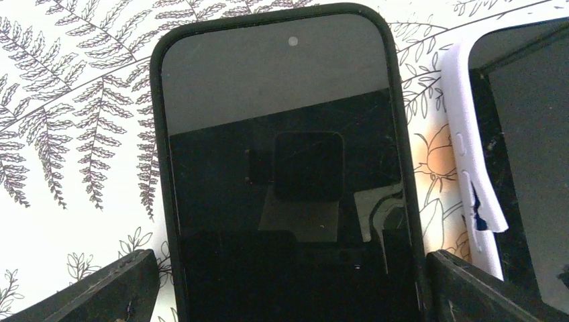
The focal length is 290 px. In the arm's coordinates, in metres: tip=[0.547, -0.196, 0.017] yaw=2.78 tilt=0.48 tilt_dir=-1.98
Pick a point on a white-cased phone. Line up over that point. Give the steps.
White-cased phone: at (517, 135)
Going straight down, the gripper lands at: (291, 265)
Gap right in the picture ≈ 0.069 m
Gap up in the picture ≈ 0.041 m
Picture right, in the arm's axes = (cos(yaw), sin(yaw)) = (cos(2.78), sin(2.78)) = (-0.935, 0.354)
Picture up, in the arm's axes = (-sin(yaw), cos(yaw)) = (-0.354, -0.935)
Move = gap right × picture right + gap up × picture up = 0.069 × (-0.935, 0.354) + 0.041 × (-0.354, -0.935) = (-0.079, -0.014) m
Goal = tip + move = (0.547, -0.196) + (-0.079, -0.014) = (0.468, -0.210) m
Distance to move = √((-0.079)² + (-0.014)²) = 0.080 m
Lined up already (within 0.02 m)? 0.080 ≥ 0.02, so no
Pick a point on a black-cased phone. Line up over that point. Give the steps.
Black-cased phone: at (285, 168)
Going straight down, the gripper lands at: (291, 265)
Gap right in the picture ≈ -0.002 m
Gap up in the picture ≈ 0.033 m
Picture right, in the arm's axes = (cos(yaw), sin(yaw)) = (cos(2.78), sin(2.78)) = (-0.935, 0.354)
Picture up, in the arm's axes = (-sin(yaw), cos(yaw)) = (-0.354, -0.935)
Move = gap right × picture right + gap up × picture up = -0.002 × (-0.935, 0.354) + 0.033 × (-0.354, -0.935) = (-0.010, -0.032) m
Goal = tip + move = (0.547, -0.196) + (-0.010, -0.032) = (0.537, -0.228) m
Distance to move = √((-0.010)² + (-0.032)²) = 0.034 m
Lined up already (within 0.02 m)? 0.034 ≥ 0.02, so no
